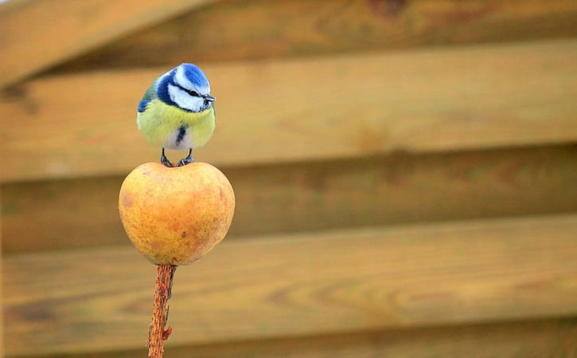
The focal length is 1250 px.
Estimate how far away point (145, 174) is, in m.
0.710
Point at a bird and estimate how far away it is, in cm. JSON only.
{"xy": [177, 112], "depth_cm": 87.7}
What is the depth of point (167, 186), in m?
0.699
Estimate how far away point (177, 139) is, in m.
0.857
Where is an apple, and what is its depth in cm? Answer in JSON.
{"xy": [176, 210], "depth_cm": 69.3}
